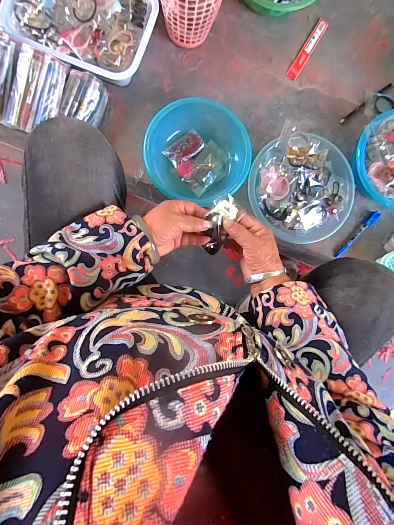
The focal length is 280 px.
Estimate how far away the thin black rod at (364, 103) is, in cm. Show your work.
Endpoints: (339, 123), (392, 83)
Physical size ≈ 16.7 cm
Size in pixels = √((392 - 339)² + (123 - 83)²) = 66 px
Distance = focal length × physical size / size in pixels = 280 × 16.7 / 66 = 70.8 cm
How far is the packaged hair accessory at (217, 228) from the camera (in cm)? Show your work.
Endpoints: (231, 195), (205, 251)
Physical size ≈ 9.4 cm
Size in pixels = √((231 - 205)² + (251 - 195)²) = 62 px
Distance = focal length × physical size / size in pixels = 280 × 9.4 / 62 = 42.5 cm
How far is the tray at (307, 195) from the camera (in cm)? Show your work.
Endpoints: (299, 131), (299, 245)
Physical size ≈ 26.2 cm
Size in pixels = 245 - 131 = 114 px
Distance = focal length × physical size / size in pixels = 280 × 26.2 / 114 = 64.4 cm
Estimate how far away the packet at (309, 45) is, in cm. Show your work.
Endpoints: (325, 20), (288, 79)
Physical size ≈ 17.2 cm
Size in pixels = √((325 - 288)² + (79 - 20)²) = 70 px
Distance = focal length × physical size / size in pixels = 280 × 17.2 / 70 = 68.8 cm
